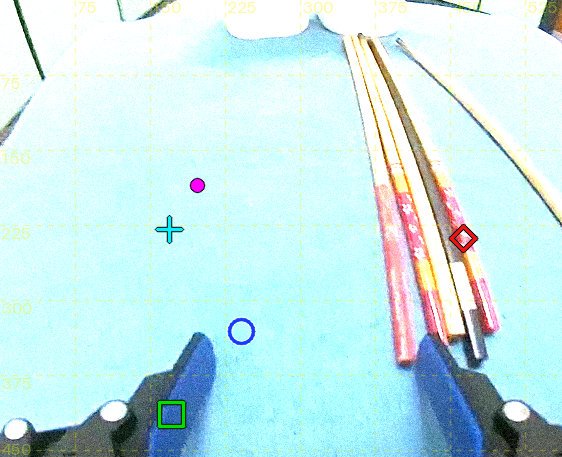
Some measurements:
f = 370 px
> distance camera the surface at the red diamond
The surface at the red diamond sits about 5.4 inches away.
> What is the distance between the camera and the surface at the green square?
Depth: 3.0 inches.
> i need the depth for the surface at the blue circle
About 4.9 inches from the camera.
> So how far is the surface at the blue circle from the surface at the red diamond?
Roughly 3.7 inches in a straight line.
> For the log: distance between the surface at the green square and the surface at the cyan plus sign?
I get 3.5 inches.
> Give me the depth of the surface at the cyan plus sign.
6.0 inches, roughly.
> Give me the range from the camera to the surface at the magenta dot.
About 6.5 inches from the camera.
